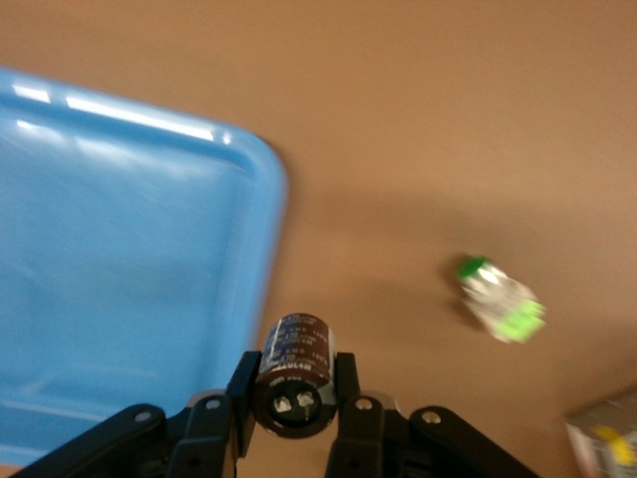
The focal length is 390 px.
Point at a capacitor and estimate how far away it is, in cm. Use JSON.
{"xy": [295, 395], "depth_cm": 13.2}
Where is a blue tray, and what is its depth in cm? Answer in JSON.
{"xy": [140, 209], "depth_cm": 27.1}
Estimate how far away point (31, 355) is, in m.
0.28
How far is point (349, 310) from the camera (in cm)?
29.8
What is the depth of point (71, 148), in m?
0.26
